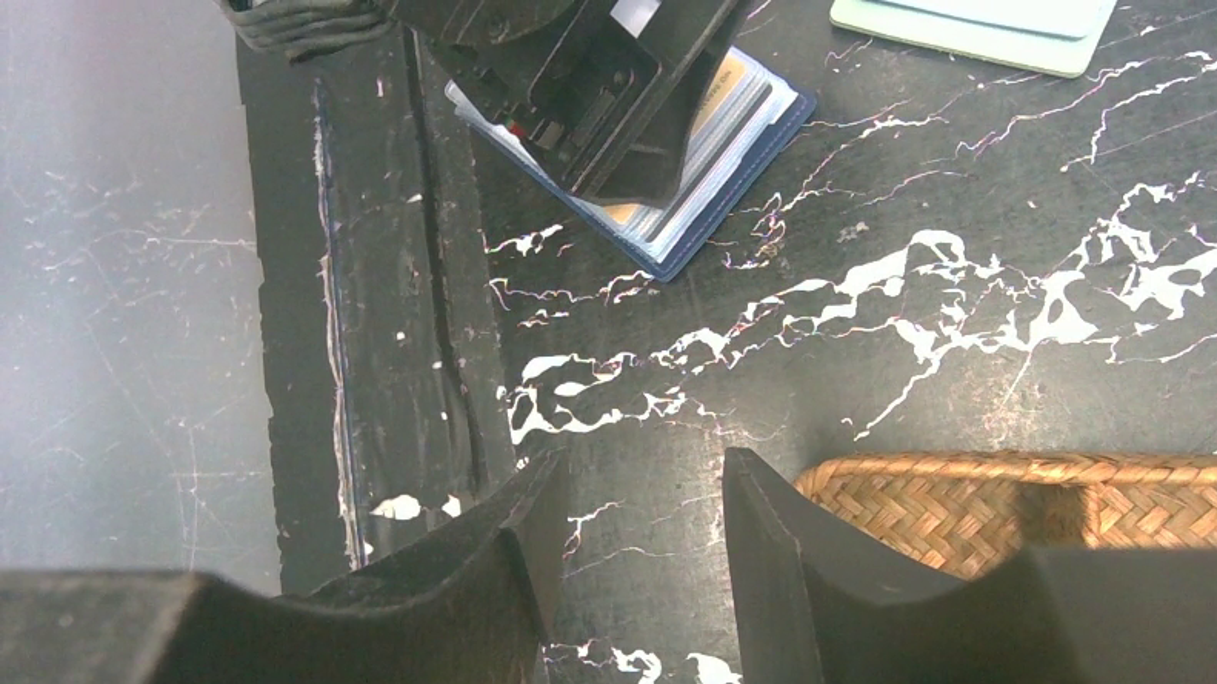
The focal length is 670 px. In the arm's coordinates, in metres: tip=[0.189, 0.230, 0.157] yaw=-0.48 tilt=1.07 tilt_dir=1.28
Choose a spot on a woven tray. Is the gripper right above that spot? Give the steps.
Woven tray: at (953, 508)
Spot straight below the gripper: (743, 469)
Offset right in the picture: about 0.081 m
Offset up in the picture: about -0.017 m
Picture right, in the arm's axes = (cos(yaw), sin(yaw)) = (cos(-0.48), sin(-0.48)) = (0.887, -0.462)
Picture up, in the arm's axes = (-sin(yaw), cos(yaw)) = (0.462, 0.887)
Move = offset right * picture right + offset up * picture up = 0.081 * (0.887, -0.462) + (-0.017) * (0.462, 0.887) = (0.064, -0.053) m
New position = tip + move = (0.189, 0.230) + (0.064, -0.053) = (0.253, 0.177) m
Length of the move = sqrt(0.064^2 + (-0.053)^2) = 0.083 m
Lined up (within 0.02 m)? 0.083 >= 0.02, so no
